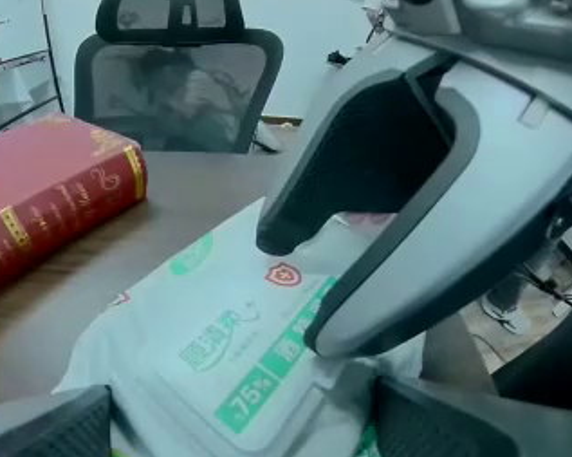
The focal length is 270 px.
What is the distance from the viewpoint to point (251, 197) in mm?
245

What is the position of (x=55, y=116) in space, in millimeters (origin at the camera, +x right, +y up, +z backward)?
(-244, 130, -225)

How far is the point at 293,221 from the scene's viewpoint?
0.454ft

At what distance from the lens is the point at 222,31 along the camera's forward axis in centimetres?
55.5

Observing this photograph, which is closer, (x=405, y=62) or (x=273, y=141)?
(x=405, y=62)

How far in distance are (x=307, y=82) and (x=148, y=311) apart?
9.485ft

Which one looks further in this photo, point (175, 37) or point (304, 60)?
point (304, 60)

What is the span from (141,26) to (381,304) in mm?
773

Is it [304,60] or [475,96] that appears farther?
[304,60]

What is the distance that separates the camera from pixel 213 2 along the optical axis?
1.716 feet

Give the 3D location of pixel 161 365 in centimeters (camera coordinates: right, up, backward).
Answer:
(-4.4, -5.0, -8.4)

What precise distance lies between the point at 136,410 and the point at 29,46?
291.4cm

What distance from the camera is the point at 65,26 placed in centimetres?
167.9

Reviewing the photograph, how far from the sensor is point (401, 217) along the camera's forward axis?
9.3cm

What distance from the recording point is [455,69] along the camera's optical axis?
99 millimetres

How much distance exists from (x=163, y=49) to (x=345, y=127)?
0.651m

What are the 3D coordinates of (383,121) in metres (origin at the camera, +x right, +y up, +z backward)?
(0.049, 0.053, -0.133)

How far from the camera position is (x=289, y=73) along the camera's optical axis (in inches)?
98.07

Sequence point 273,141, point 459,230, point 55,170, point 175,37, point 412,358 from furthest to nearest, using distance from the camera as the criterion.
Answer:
point 273,141
point 175,37
point 55,170
point 412,358
point 459,230

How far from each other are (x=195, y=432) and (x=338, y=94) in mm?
155

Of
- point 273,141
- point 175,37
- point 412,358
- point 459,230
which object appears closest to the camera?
point 459,230

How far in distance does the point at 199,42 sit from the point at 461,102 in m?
0.663

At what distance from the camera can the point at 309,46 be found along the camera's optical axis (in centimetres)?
235.6
